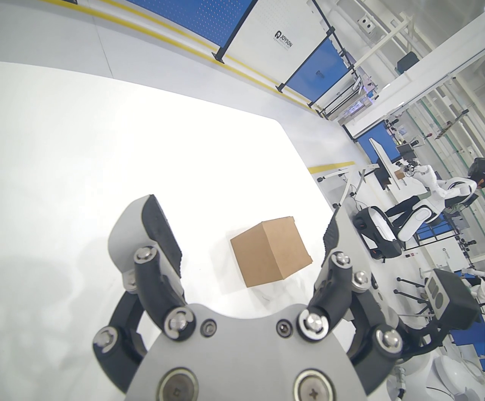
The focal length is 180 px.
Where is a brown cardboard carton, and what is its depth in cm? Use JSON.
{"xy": [270, 251], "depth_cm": 24.7}
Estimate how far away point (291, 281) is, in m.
0.354
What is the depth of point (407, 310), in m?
2.389
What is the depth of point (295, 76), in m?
3.009
